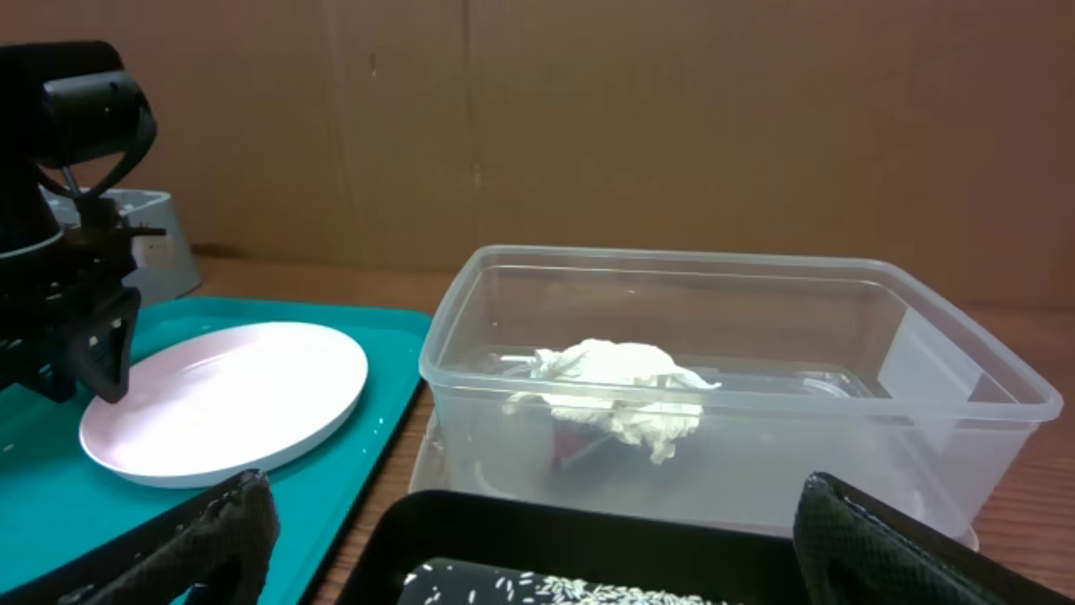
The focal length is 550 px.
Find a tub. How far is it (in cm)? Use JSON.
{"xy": [487, 336], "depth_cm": 43.0}
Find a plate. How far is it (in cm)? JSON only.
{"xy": [235, 395], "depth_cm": 41.0}
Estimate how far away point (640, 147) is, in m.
0.555
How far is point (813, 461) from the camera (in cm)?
27.2
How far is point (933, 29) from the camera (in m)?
0.473
